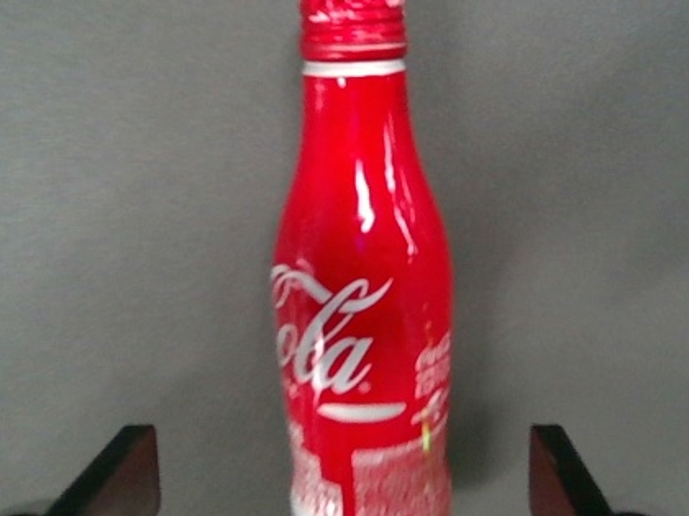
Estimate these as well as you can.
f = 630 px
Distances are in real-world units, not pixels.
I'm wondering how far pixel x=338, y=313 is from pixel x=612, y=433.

13.3 centimeters

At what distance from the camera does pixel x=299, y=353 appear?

16.2 centimeters

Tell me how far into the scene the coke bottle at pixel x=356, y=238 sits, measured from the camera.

15.0 centimeters

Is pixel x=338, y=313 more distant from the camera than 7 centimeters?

yep

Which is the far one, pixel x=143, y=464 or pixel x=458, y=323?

pixel x=458, y=323

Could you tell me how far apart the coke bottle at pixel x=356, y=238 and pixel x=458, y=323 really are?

7.7 centimeters

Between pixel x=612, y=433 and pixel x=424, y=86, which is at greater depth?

pixel x=612, y=433

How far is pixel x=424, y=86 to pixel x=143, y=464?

12.6 centimeters

